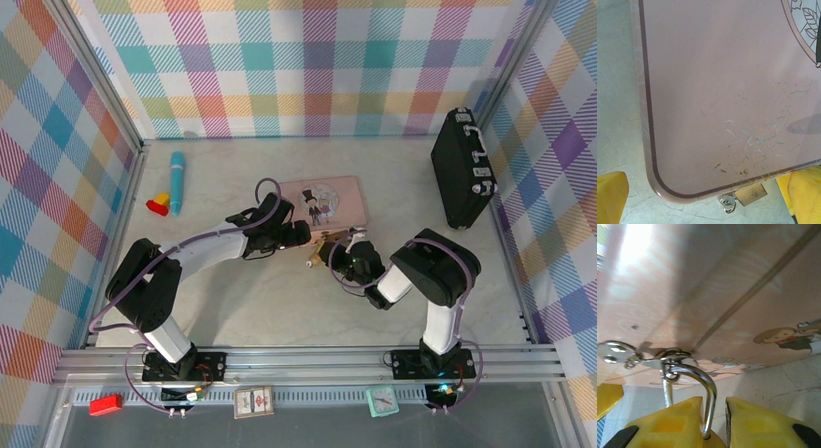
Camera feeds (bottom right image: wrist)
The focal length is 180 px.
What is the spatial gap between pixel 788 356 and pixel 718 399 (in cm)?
6.7

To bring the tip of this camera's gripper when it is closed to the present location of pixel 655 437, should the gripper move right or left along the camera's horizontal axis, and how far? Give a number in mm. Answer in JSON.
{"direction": "left", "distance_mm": 20}

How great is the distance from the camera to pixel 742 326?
0.062 meters

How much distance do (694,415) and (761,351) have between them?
3.9 cm

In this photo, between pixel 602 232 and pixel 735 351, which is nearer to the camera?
pixel 735 351

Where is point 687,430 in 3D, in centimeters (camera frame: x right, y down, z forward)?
(-0.7, 3.2, 6.1)

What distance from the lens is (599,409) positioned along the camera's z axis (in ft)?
0.555

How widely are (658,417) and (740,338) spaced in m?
0.044

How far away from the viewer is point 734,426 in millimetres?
63

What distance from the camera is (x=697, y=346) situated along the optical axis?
0.252 feet

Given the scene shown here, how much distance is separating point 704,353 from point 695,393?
85 mm

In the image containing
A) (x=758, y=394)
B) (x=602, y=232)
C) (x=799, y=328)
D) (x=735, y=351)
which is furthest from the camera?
(x=602, y=232)

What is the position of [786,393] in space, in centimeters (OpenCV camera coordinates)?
(3.9, 2.9, 9.0)

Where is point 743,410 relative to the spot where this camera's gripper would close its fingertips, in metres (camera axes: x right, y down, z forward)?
(0.011, -0.005, -0.019)

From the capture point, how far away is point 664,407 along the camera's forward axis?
0.211m

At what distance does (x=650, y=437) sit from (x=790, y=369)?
0.070 m

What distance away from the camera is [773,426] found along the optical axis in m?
0.066

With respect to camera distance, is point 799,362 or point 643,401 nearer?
point 799,362

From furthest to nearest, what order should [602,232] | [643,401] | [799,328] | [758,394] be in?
[602,232] → [643,401] → [758,394] → [799,328]

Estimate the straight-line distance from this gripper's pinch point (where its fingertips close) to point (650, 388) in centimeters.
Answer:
19.8

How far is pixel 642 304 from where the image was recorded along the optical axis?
5.2cm

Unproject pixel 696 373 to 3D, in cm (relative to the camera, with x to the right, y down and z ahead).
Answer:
(-0.5, 1.6, 8.0)

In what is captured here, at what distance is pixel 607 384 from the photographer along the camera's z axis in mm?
175

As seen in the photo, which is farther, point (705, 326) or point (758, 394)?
point (758, 394)

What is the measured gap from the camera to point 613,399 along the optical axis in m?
0.174

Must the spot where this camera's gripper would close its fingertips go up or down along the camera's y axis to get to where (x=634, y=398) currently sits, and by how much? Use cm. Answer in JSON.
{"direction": "down", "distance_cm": 7.6}
